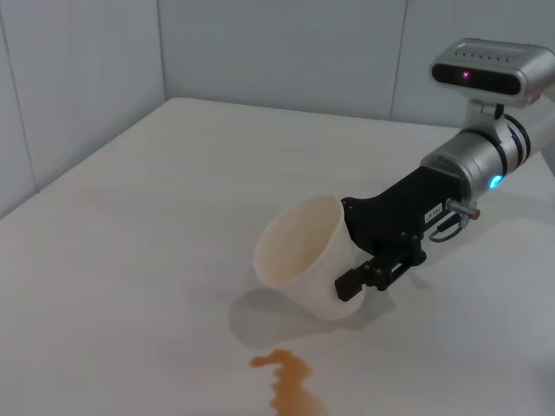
**What's the depth of the spot at 238,251 in this frame?
A. 51.1 centimeters B. 109.7 centimeters C. 235.3 centimeters**
A

**Which is closer to where the photo was taken from, the spot at 512,385 or the spot at 532,246?
A. the spot at 532,246 B. the spot at 512,385**
B

**What depth does the camera see the spot at 283,245 at?
A. 81.9 centimeters B. 42.1 centimeters**
B

**Give me the range from the camera to the spot at 332,394.
A. 16.7 centimeters B. 36.4 centimeters C. 79.4 centimeters**
B

**Please report the distance between the lens and the spot at 213,344.
A. 39.9 centimeters B. 78.6 centimeters**
A

**How far into the scene is the spot at 501,122, counting from the camera?
A. 61.3 centimeters B. 29.5 centimeters C. 42.5 centimeters D. 20.5 centimeters**
C

**Please determine how far apart the spot at 501,122 and the spot at 213,344 are.
A. 18.6 centimeters B. 28.6 centimeters**
B

